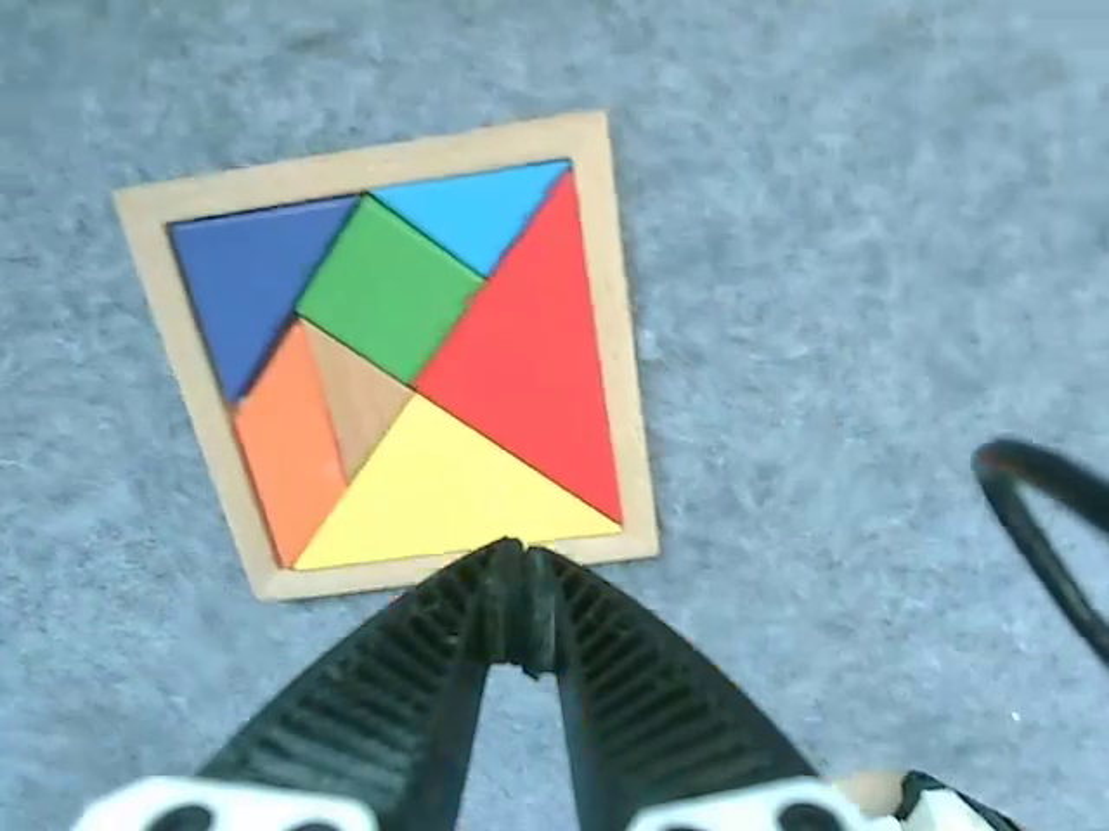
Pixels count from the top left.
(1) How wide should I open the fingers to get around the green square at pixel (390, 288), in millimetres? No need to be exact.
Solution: About 34 millimetres.
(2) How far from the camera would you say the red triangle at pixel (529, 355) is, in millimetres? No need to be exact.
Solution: Depth: 199 millimetres.
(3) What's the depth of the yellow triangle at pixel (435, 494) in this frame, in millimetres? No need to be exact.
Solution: Close to 214 millimetres.
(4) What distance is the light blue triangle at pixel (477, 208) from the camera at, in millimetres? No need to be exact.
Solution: It's roughly 186 millimetres from the lens.
